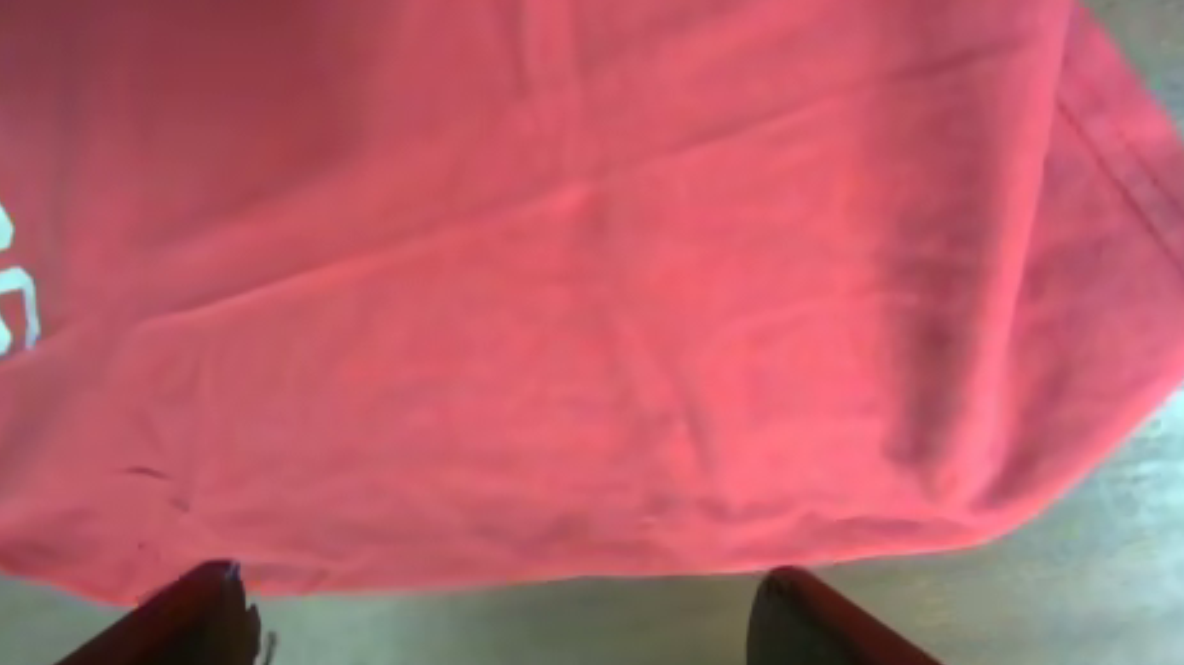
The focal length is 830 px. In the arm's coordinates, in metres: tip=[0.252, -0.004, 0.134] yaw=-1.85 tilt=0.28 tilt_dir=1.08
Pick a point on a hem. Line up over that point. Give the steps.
Hem: at (1175, 195)
Spot straight below the gripper: (645, 245)
Error right in the picture ≈ 0.118 m
Error up in the picture ≈ 0.023 m
Picture right, in the arm's axes = (cos(yaw), sin(yaw)) = (cos(-1.85), sin(-1.85)) = (-0.276, -0.961)
Picture up, in the arm's axes = (-sin(yaw), cos(yaw)) = (0.961, -0.276)
Move = error right × picture right + error up × picture up = 0.118 × (-0.276, -0.961) + 0.023 × (0.961, -0.276) = (-0.010, -0.120) m
New position = tip + move = (0.252, -0.004) + (-0.010, -0.120) = (0.242, -0.124) m
Length of the move = √((-0.010)² + (-0.120)²) = 0.120 m
Lined up before the move (within 0.02 m)? 0.120 ≥ 0.02, so no
